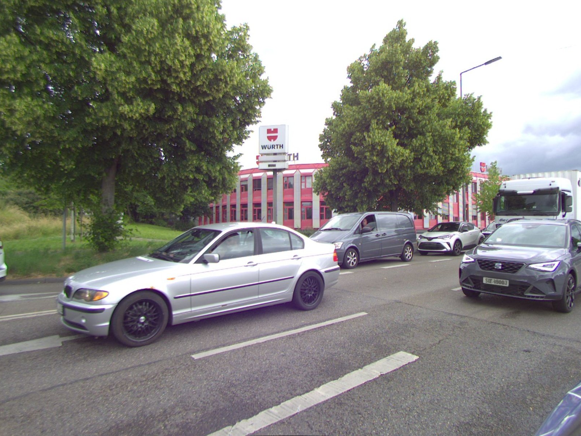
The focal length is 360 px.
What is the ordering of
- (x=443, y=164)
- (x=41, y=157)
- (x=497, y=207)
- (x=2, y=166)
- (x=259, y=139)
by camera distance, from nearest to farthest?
(x=2, y=166), (x=41, y=157), (x=497, y=207), (x=443, y=164), (x=259, y=139)

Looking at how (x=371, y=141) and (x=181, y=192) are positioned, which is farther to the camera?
(x=371, y=141)

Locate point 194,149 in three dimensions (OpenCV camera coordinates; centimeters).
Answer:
(-314, -218, 1180)

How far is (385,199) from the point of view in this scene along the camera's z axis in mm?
20729

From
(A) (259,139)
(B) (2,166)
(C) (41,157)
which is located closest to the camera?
(B) (2,166)

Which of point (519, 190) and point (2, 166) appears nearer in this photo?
point (2, 166)

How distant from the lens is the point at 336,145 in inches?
859

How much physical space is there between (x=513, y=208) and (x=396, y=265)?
7428 mm

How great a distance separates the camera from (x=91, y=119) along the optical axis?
970cm

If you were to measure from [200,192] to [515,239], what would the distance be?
893cm

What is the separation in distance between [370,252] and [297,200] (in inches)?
1121

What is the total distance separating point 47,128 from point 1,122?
165 centimetres

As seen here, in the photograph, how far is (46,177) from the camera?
460 inches

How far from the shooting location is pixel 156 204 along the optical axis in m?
14.5

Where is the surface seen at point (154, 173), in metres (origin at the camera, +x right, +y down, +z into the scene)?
(-4.53, -1.44, 11.96)

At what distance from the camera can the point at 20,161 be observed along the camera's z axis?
35.7ft

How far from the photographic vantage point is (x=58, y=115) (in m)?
10.2

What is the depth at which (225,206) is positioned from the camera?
48.8 metres

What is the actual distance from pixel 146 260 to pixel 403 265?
856 centimetres

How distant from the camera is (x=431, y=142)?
16906 millimetres

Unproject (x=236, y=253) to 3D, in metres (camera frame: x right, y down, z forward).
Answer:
(-0.86, 0.54, 5.72)

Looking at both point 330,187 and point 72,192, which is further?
point 330,187

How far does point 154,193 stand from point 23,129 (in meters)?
5.96
